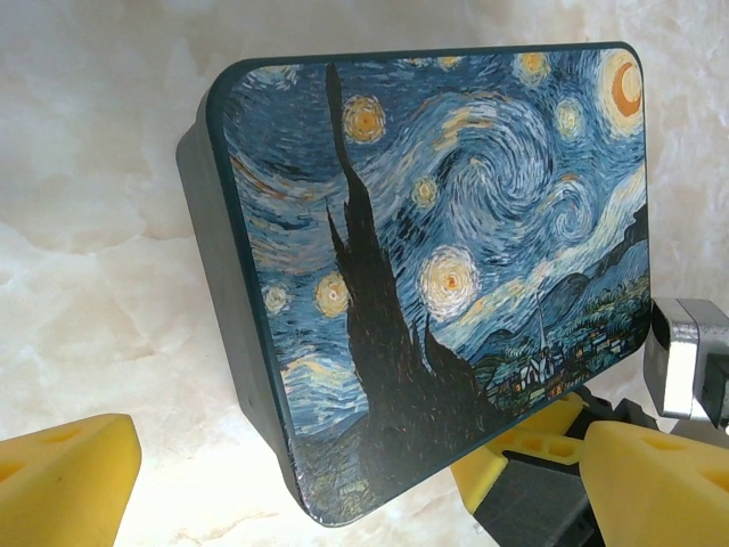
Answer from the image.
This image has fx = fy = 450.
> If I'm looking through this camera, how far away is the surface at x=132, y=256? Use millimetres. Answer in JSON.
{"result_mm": 164}
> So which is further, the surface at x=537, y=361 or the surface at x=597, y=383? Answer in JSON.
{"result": "surface at x=597, y=383"}
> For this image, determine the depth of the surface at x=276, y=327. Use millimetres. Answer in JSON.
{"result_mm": 114}
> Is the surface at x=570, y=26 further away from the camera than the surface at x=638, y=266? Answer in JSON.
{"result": true}
